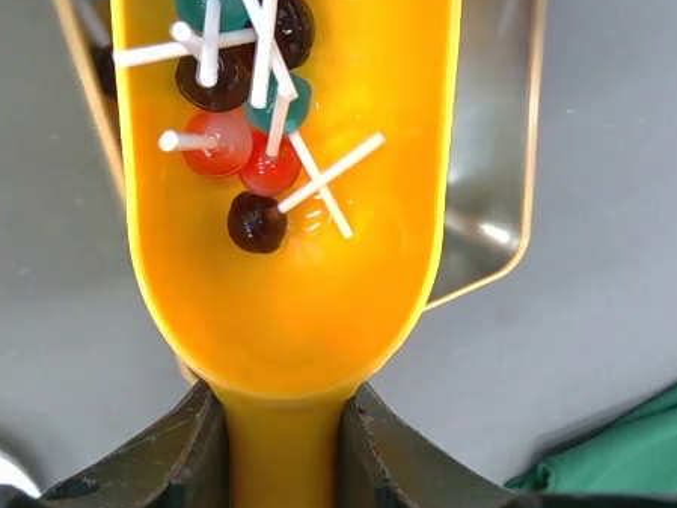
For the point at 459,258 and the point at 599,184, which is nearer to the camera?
the point at 459,258

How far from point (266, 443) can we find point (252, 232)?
0.045 metres

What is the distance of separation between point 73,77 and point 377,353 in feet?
0.371

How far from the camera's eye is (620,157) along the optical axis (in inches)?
11.03

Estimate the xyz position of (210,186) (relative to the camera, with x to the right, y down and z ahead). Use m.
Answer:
(-0.028, -0.014, 0.127)

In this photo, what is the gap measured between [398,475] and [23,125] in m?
0.137

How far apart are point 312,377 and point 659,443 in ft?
1.133

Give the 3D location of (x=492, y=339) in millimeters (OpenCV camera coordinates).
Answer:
(73, 42, 286)

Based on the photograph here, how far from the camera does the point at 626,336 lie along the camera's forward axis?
13.49 inches

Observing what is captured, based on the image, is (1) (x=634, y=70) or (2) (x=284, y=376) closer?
(2) (x=284, y=376)

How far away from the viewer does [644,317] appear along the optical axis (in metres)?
0.343

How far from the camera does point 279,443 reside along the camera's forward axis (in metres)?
0.109

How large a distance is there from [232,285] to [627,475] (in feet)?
1.121

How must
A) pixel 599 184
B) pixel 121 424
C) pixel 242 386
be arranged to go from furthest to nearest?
pixel 599 184 > pixel 121 424 > pixel 242 386

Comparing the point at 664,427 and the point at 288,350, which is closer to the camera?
the point at 288,350

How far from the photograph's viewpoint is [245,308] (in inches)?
4.82

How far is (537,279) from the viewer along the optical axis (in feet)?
0.933

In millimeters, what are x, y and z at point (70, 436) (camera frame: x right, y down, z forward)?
(-94, 63, 195)

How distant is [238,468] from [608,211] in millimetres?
240

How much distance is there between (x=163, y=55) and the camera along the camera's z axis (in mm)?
106

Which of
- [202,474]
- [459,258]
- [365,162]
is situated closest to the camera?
[202,474]

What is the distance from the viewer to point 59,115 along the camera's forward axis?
0.160 meters

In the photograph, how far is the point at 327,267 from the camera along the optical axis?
0.132 meters
